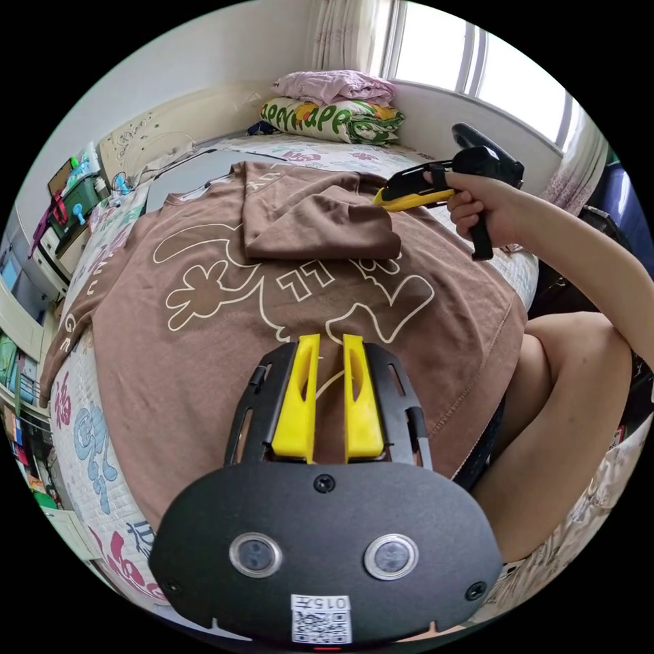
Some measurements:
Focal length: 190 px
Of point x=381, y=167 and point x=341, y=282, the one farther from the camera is point x=381, y=167.
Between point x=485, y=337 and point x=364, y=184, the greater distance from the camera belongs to point x=364, y=184.
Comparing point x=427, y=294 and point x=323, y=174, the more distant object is point x=323, y=174.
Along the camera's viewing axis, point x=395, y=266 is 299 mm out.
